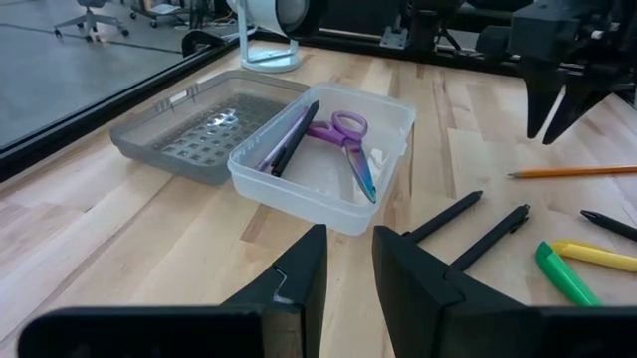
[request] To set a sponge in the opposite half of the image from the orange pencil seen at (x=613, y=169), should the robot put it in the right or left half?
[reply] left
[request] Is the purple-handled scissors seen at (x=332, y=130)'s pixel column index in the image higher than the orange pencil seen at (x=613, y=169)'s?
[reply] no
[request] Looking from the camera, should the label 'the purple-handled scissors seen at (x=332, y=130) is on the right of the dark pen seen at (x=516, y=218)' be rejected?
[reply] yes
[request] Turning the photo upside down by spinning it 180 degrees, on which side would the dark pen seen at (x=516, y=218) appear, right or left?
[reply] left
